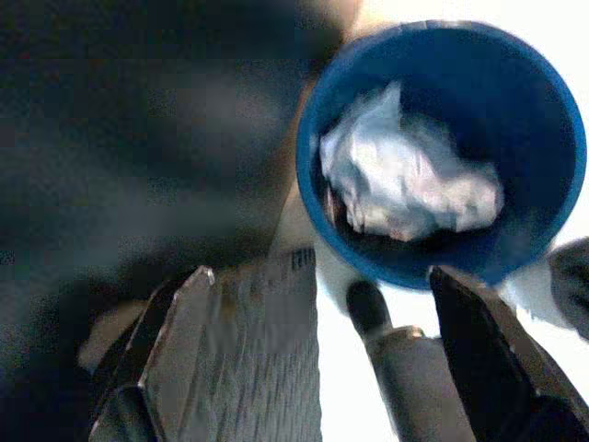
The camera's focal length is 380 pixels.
What's the distance from my viewpoint to the spot at [488, 409]? I need it in inches.

3.1 inches

Which object has the greater depth, the spot at [166, 315] or the spot at [442, 177]?

The spot at [442, 177]

Find the distance between the spot at [375, 214] and the camera. I need it in inches.

18.4 inches

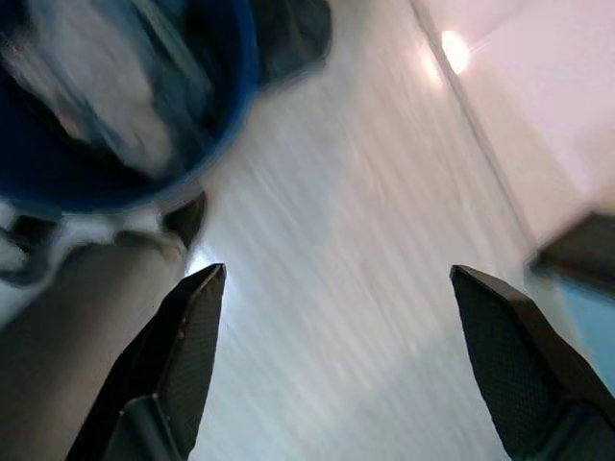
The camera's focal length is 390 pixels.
What's the distance from my viewpoint to the spot at [424, 193]? I need it in inches.

25.9 inches

Which object has the greater depth, the spot at [413, 255] or the spot at [184, 110]?

The spot at [413, 255]

Find the distance between the spot at [332, 131] and the camera. I need it in inches.

24.3 inches

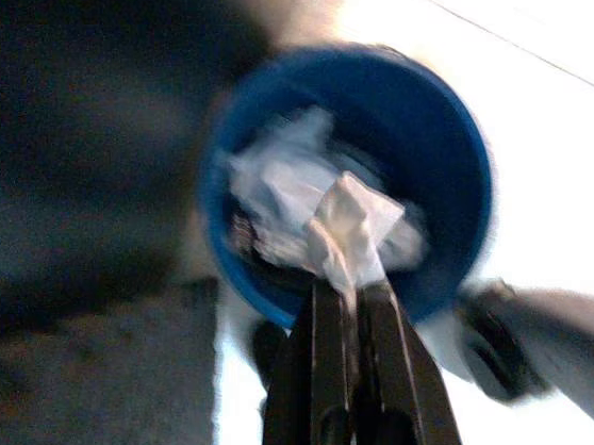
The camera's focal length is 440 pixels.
What's the distance from my viewpoint to the spot at [441, 114]? I need it in inches.

17.8 inches

Which object has the greater depth, the spot at [419, 245] or the spot at [368, 3]?

The spot at [368, 3]

Find the distance between the spot at [342, 355] and the camera. I need it in inches.

2.9 inches

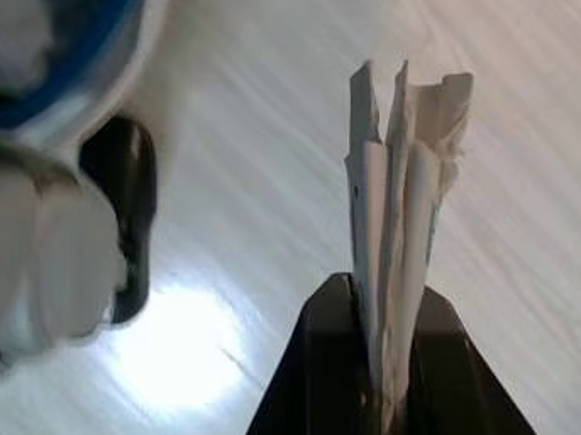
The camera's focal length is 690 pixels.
What's the distance from my viewpoint to the spot at [48, 280]? I need it in inches.

11.5 inches

Which object has the greater depth, the spot at [293, 371] or the spot at [551, 77]?

The spot at [551, 77]

Find the distance between the spot at [405, 288] and the camera. I need it in inches.

2.9 inches

